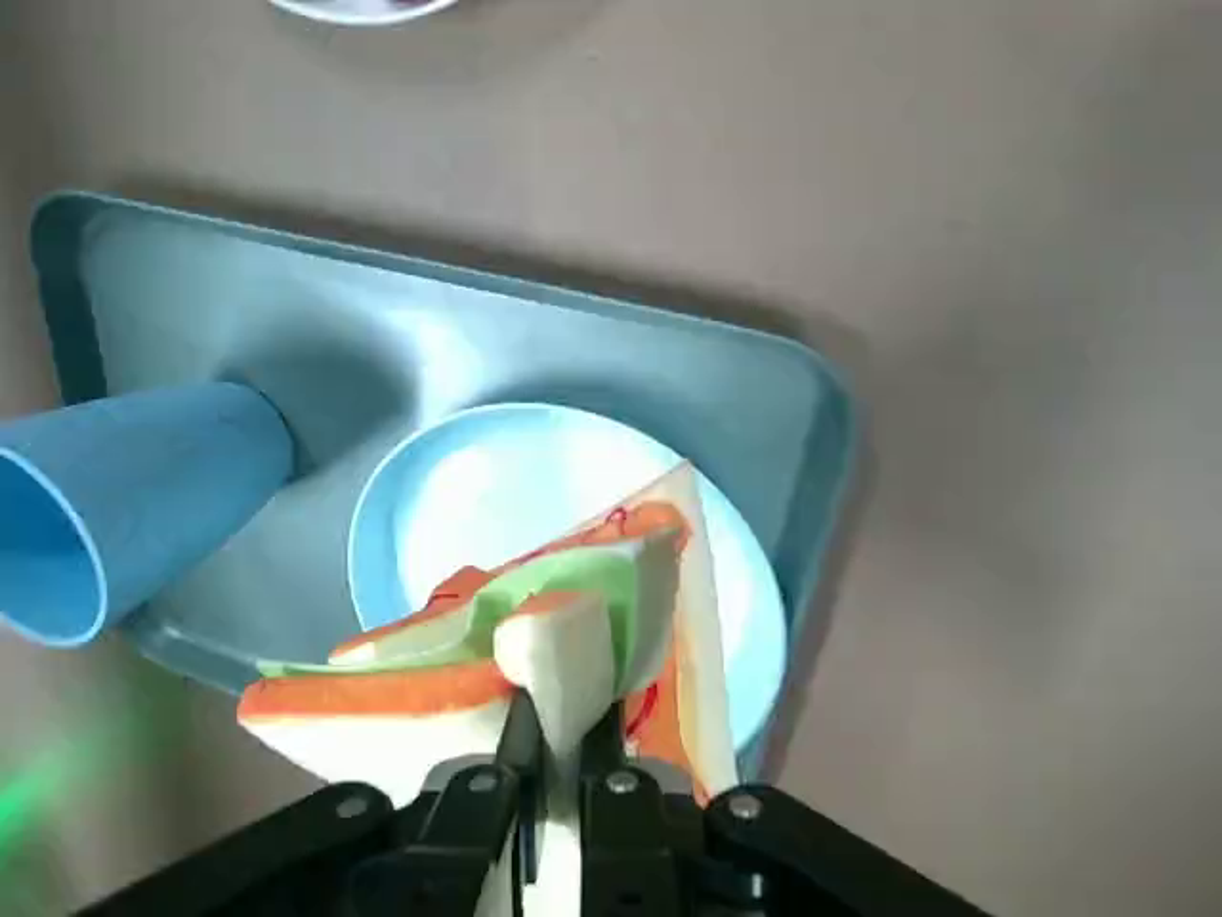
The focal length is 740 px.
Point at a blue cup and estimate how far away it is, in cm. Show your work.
Location: (174, 478)
Edge pixels: (122, 396), (158, 589)
Size in the image = sqrt((158 - 122)^2 + (589 - 396)^2) = 196 px
True size ≈ 7.2 cm
Distance = focal length * true size / size in the image = 740 * 7.2 / 196 = 27.2 cm
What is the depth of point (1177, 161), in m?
0.208
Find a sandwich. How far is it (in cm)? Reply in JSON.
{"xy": [390, 690], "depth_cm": 15.1}
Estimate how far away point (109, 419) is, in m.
0.254
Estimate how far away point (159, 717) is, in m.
0.451
